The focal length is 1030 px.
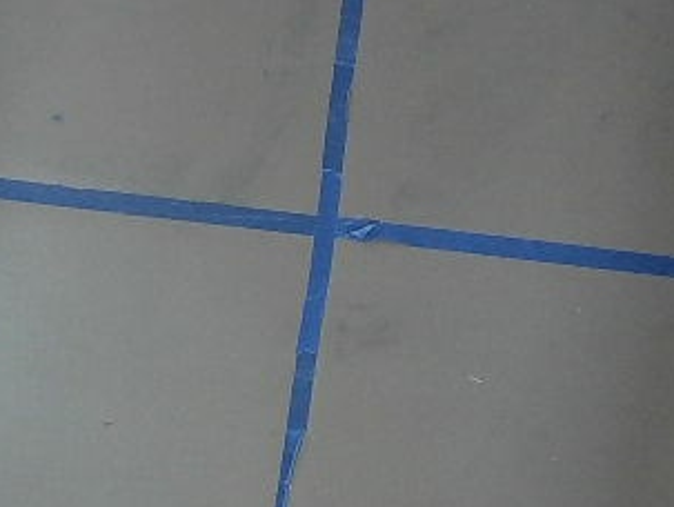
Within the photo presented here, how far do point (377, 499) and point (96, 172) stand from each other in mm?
210

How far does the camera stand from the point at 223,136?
0.486 metres

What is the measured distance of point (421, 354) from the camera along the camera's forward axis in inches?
19.94

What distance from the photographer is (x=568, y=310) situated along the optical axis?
512mm

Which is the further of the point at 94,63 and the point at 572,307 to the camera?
the point at 572,307

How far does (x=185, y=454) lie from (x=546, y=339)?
184 millimetres

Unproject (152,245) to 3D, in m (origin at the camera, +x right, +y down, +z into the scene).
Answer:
(-0.088, -0.004, 0.487)

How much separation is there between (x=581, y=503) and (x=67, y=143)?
1.007 feet

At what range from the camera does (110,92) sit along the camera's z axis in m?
0.478

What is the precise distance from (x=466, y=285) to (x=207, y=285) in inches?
4.88

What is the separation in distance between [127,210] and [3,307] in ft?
0.252

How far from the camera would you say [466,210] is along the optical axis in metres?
0.502

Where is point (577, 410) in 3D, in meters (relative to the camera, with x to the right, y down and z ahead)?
(0.117, 0.077, 0.518)

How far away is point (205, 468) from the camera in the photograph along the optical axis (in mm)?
501

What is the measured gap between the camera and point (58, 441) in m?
0.492

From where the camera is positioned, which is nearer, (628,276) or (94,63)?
(94,63)

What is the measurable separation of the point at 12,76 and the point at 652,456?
36.0cm

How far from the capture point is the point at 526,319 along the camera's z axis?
51.0 centimetres

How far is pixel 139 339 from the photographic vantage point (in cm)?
49.1

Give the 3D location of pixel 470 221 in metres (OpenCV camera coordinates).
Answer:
(0.063, -0.015, 0.502)
